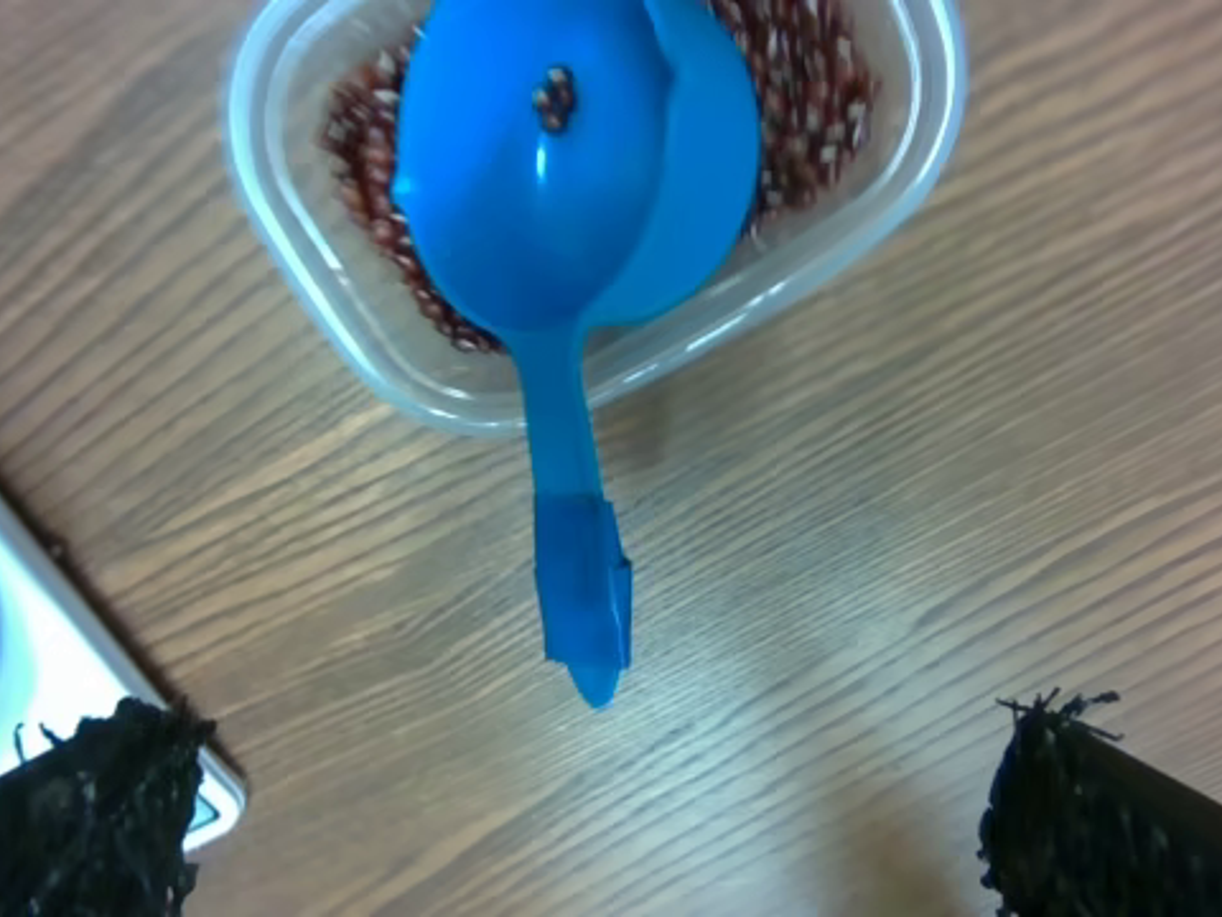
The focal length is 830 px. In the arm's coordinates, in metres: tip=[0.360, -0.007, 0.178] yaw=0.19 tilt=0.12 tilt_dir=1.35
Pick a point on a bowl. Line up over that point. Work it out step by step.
Bowl: pixel (464, 378)
Going straight down, the gripper lands at: (589, 510)
Offset right in the image ≈ -0.031 m
Offset up in the image ≈ 0.015 m
Image right, in the arm's axes = (cos(yaw), sin(yaw)) = (cos(0.19), sin(0.19)) = (0.982, 0.189)
Image up, in the arm's axes = (-sin(yaw), cos(yaw)) = (-0.189, 0.982)
Move = offset right * image right + offset up * image up = -0.031 * (0.982, 0.189) + 0.015 * (-0.189, 0.982) = (-0.033, 0.009) m
Target = tip + move = (0.360, -0.007) + (-0.033, 0.009) = (0.327, 0.002) m
Distance to move = sqrt((-0.033)^2 + 0.009^2) = 0.034 m
Lined up already (within 0.02 m)? 0.034 >= 0.02, so no
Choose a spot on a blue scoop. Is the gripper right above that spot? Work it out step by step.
Blue scoop: pixel (576, 110)
Going straight down, the gripper lands at: (589, 510)
Offset right in the image ≈ -0.001 m
Offset up in the image ≈ 0.080 m
Image right, in the arm's axes = (cos(yaw), sin(yaw)) = (cos(0.19), sin(0.19)) = (0.982, 0.189)
Image up, in the arm's axes = (-sin(yaw), cos(yaw)) = (-0.189, 0.982)
Move = offset right * image right + offset up * image up = -0.001 * (0.982, 0.189) + 0.080 * (-0.189, 0.982) = (-0.016, 0.078) m
Target = tip + move = (0.360, -0.007) + (-0.016, 0.078) = (0.344, 0.071) m
Distance to move = sqrt((-0.016)^2 + 0.078^2) = 0.080 m
Lined up (within 0.02 m)? 0.080 >= 0.02, so no
